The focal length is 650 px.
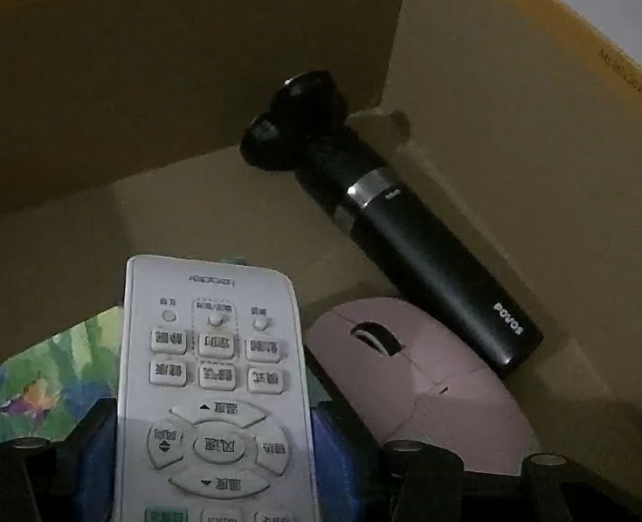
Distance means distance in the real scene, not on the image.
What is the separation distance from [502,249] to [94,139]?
0.17 metres

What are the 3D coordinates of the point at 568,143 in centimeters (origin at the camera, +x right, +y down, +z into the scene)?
(8.9, -4.1, 22.0)

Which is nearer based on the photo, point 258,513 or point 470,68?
point 258,513

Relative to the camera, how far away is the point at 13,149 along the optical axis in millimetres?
227

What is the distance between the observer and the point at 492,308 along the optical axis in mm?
221

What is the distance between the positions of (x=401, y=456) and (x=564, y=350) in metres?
0.16

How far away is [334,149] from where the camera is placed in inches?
10.11

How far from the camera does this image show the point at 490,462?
17.7cm

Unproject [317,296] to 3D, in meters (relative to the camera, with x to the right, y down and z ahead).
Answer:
(-0.001, 0.013, 0.243)

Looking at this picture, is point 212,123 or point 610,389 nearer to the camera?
point 610,389

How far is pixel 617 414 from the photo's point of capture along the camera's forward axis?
0.23 metres

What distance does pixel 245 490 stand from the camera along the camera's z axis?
4.84 inches

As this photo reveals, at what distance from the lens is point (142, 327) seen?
0.465 ft

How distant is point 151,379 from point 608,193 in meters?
0.16

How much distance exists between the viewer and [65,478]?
9.4 cm

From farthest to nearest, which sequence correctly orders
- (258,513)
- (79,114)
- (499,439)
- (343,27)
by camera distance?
(343,27) > (79,114) > (499,439) > (258,513)

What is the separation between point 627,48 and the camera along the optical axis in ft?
1.38

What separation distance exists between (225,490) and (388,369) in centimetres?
8.5

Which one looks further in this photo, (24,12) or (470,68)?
(470,68)

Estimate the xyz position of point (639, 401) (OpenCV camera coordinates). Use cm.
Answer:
(12.1, 5.1, 22.1)

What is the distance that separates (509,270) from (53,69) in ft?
0.64

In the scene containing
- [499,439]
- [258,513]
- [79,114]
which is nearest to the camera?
[258,513]
